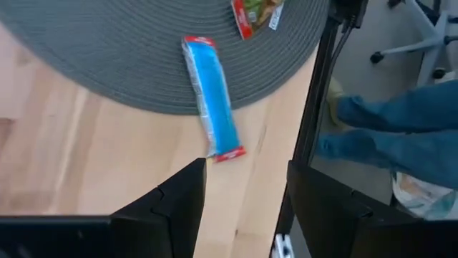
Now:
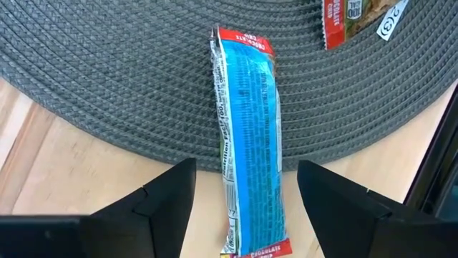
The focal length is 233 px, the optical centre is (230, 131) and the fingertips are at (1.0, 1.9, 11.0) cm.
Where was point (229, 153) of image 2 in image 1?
[201, 101]
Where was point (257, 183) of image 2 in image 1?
[219, 112]
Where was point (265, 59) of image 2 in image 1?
[212, 49]
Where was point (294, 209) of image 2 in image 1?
[242, 128]
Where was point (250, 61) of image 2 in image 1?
[204, 51]
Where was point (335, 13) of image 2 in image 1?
[243, 19]
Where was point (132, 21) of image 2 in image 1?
[135, 37]
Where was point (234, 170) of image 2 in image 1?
[206, 109]
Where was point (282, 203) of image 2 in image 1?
[233, 122]
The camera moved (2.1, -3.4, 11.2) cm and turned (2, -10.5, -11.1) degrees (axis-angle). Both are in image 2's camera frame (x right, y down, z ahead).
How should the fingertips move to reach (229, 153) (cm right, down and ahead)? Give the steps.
In image 1: (201, 101)
Lens distortion: small
Corrected for the turn = (201, 101) rotated by (-2, 10.5, 11.1) degrees = (249, 108)
Disparity in y = 108 − 153 = -45 px
Pixels from centre = 108 − 131 = -23 px
Depth = (focal length × move down − pixels from centre × move ahead) / disparity = (233 × (-3.4) − (-23) × 11.2) / (-45) = (-792.2 − (-257.6)) / (-45) = -534.6 / (-45) = 11.9 cm
Right of the camera = (x − centre x) × depth / focal length = (229 − 230) × 11.9 / 233 = -0.1 cm
Down from the camera = (y − centre y) × depth / focal length = (153 − 131) × 11.9 / 233 = 1.1 cm
Offset = (right, down, depth) − fingertips = (-0.1, 1.1, 11.9) − (1.0, 1.9, 11.0) = (-1.1, -0.8, 0.9) cm
If I closed now, would that point be between the fingertips? maybe
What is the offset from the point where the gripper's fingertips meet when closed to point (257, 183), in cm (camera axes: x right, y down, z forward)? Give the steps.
In image 1: (219, 112)
Lens distortion: small
Corrected for the turn = (219, 112) rotated by (-2, 10.5, 11.1) degrees = (265, 122)
Disparity in y = 122 − 183 = -61 px
Pixels from centre = 122 − 131 = -9 px
Depth = (focal length × move down − pixels from centre × move ahead) / disparity = (233 × (-3.4) − (-9) × 11.2) / (-61) = (-792.2 − (-100.8)) / (-61) = -691.4 / (-61) = 11.3 cm
Right of the camera = (x − centre x) × depth / focal length = (257 − 230) × 11.3 / 233 = 1.3 cm
Down from the camera = (y − centre y) × depth / focal length = (183 − 131) × 11.3 / 233 = 2.5 cm
Offset = (right, down, depth) − fingertips = (1.3, 2.5, 11.3) − (1.0, 1.9, 11.0) = (0.3, 0.6, 0.3) cm
If I closed now, would that point be between the fingertips? yes
